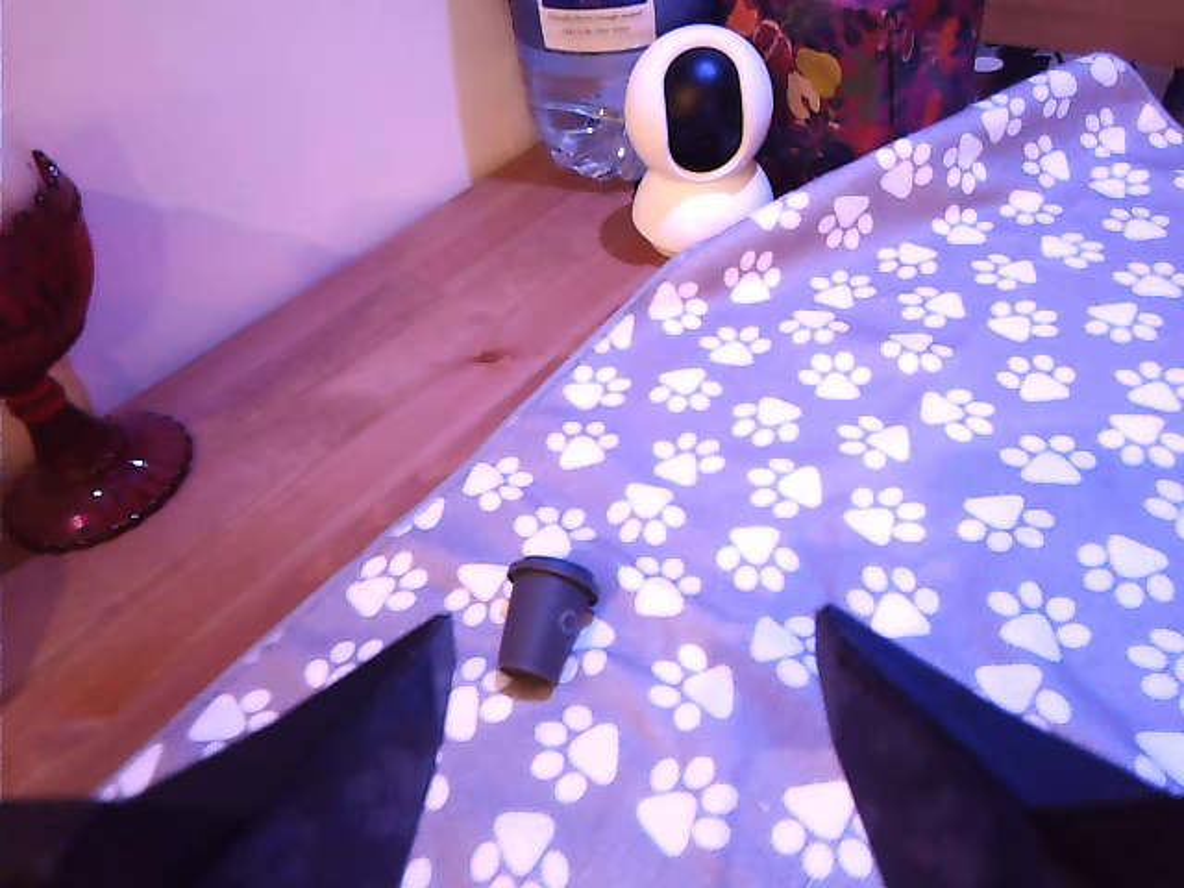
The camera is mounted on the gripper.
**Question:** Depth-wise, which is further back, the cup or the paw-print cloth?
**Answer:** the paw-print cloth

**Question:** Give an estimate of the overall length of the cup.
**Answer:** 43 millimeters

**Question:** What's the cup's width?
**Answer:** 28 millimeters

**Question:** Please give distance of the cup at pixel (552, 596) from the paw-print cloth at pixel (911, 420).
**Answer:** 185 millimeters

